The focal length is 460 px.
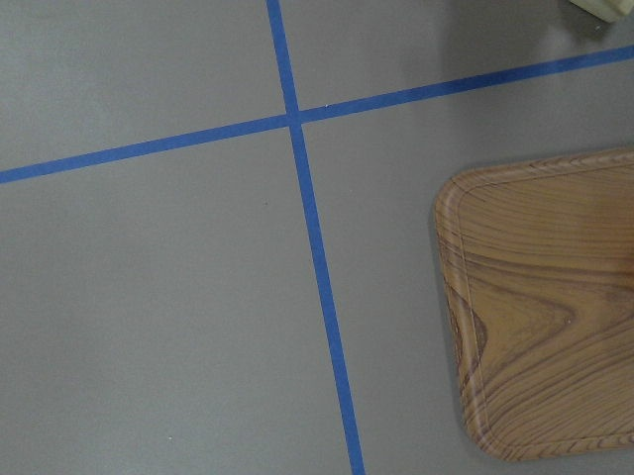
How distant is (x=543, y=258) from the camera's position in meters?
0.337

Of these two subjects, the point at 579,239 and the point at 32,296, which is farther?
the point at 32,296

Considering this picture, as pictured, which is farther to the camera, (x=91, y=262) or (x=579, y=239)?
(x=91, y=262)

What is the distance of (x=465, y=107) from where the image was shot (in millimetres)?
356

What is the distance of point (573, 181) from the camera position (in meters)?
0.337

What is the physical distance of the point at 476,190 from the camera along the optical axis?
342 millimetres

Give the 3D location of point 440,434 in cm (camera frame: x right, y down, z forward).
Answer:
(9.5, 15.1, 35.4)

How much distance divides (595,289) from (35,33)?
19.15 inches

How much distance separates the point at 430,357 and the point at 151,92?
0.307 m

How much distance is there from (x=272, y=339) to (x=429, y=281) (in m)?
0.131

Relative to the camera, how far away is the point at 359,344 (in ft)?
1.179

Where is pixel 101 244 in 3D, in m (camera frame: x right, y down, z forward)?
(-0.175, 0.004, 0.374)

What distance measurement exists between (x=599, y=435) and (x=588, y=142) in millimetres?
219

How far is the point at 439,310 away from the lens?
1.166 ft

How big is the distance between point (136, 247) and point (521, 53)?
0.339 meters

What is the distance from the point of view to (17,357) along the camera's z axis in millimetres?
378

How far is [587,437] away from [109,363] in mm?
371

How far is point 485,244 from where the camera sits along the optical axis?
0.340 m

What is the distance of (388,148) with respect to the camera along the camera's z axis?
1.180ft

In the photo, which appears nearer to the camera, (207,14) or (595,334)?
(595,334)

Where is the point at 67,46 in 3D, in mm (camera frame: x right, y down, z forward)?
(-205, -160, 377)
